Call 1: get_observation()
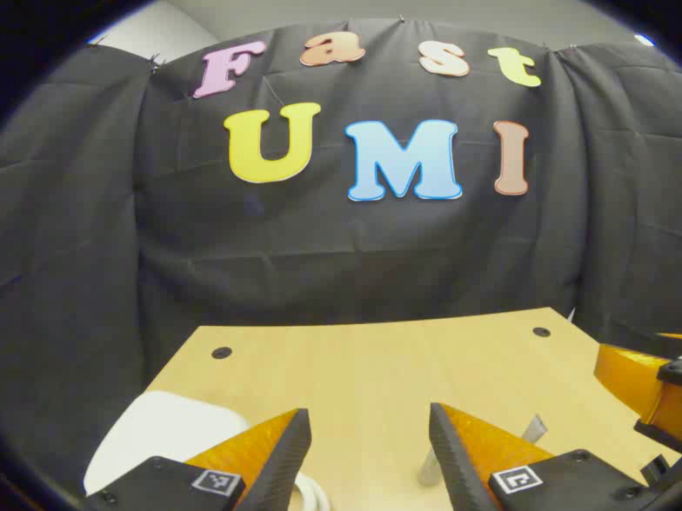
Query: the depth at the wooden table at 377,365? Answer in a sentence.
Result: The camera is 60.6 centimetres from the wooden table at 377,365.
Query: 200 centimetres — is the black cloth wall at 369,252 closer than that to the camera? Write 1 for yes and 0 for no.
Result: 1
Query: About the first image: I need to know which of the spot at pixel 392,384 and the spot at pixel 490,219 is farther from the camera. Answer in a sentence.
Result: The spot at pixel 490,219 is further.
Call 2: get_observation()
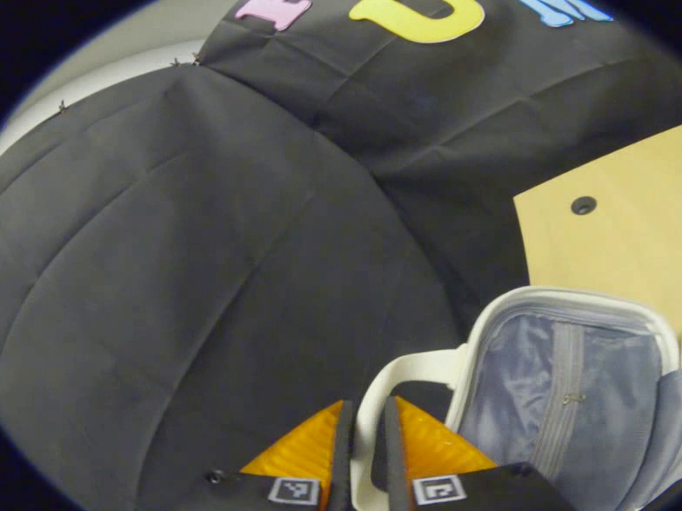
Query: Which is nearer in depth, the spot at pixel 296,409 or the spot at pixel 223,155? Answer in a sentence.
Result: The spot at pixel 296,409 sits closer.
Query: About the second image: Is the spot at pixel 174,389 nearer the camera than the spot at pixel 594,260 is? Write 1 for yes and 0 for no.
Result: 0
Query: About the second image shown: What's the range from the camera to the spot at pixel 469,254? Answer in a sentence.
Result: It's roughly 113.0 centimetres from the lens.
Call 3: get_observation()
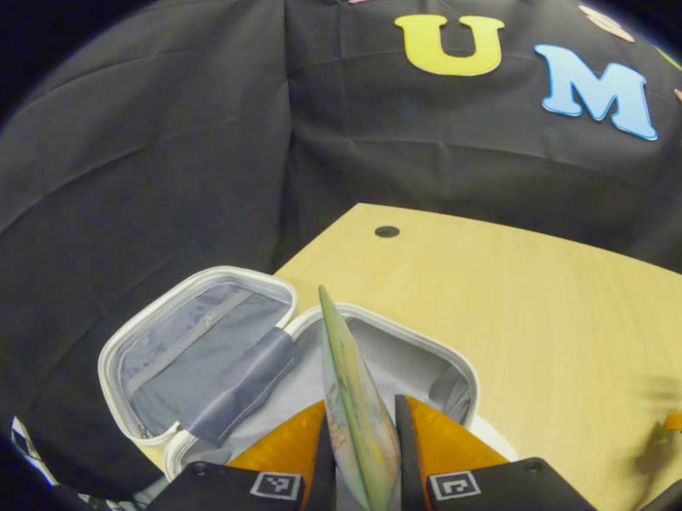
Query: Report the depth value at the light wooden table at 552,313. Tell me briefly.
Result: Roughly 37.2 centimetres.
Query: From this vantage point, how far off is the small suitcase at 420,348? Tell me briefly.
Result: Somewhere near 27.8 centimetres.
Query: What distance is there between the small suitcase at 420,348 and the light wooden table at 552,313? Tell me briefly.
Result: Close to 29.6 centimetres.
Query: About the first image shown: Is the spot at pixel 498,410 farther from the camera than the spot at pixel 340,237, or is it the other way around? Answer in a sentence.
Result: The spot at pixel 340,237 is farther.
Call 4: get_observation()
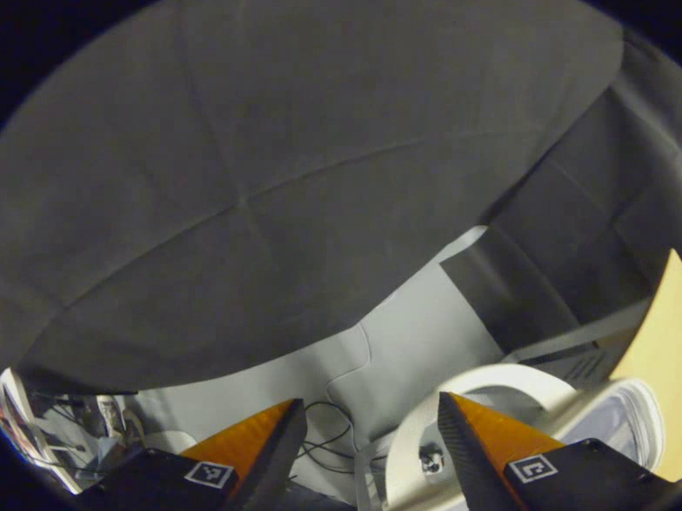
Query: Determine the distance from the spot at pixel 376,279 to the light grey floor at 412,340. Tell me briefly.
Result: About 48.0 centimetres, straight-line.
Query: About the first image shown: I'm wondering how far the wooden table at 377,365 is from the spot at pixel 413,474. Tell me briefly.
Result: Roughly 33.1 centimetres.
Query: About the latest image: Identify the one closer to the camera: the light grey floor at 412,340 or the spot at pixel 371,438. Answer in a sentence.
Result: The spot at pixel 371,438 is closer to the camera.
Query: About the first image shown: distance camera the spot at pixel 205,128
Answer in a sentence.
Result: I'd estimate 91.8 centimetres.
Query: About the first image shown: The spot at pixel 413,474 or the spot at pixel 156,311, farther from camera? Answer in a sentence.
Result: The farther one is the spot at pixel 156,311.
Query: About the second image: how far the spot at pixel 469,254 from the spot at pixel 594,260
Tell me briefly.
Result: Close to 80.8 centimetres.
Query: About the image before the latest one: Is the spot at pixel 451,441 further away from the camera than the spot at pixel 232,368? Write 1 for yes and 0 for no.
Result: 0
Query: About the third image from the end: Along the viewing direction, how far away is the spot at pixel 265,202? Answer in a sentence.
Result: I'd estimate 72.8 centimetres.
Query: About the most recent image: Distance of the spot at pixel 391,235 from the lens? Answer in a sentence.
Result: The spot at pixel 391,235 sits about 65.6 centimetres away.
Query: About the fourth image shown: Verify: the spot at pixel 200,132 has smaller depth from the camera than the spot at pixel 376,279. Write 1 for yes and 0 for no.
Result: 1
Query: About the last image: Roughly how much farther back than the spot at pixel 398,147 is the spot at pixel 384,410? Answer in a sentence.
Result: The spot at pixel 384,410 sits 51.5 centimetres further back.
